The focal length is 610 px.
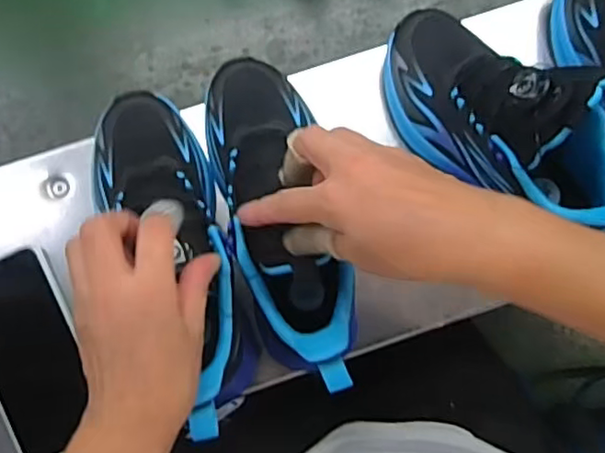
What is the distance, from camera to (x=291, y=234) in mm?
372

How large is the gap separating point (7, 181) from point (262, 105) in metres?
0.232

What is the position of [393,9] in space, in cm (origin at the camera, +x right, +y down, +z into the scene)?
(8.2, -19.7, 55.8)

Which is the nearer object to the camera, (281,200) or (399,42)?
(281,200)

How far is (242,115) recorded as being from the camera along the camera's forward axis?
46.0 cm

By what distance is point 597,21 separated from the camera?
1.583 feet

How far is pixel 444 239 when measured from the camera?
297 millimetres

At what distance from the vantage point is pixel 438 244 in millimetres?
298

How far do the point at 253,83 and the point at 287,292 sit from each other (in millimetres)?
161

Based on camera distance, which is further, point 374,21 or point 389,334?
point 374,21

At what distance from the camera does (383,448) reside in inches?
17.41

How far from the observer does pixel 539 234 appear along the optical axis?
11.26 inches

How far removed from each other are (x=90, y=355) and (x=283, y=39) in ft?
1.107

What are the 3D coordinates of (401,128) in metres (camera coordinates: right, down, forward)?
(0.081, -0.081, 0.505)

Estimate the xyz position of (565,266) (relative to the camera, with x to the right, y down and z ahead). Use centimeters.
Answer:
(11.6, 1.8, 27.6)

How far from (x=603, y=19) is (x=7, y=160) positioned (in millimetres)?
496

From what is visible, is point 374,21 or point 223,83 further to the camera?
point 374,21

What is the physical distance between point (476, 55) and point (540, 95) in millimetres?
94

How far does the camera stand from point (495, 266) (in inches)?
11.37

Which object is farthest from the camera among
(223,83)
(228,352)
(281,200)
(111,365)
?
(223,83)

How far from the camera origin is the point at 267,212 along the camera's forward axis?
36.5 cm

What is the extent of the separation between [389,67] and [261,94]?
0.110m

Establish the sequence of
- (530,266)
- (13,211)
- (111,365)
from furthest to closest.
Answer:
(13,211), (111,365), (530,266)
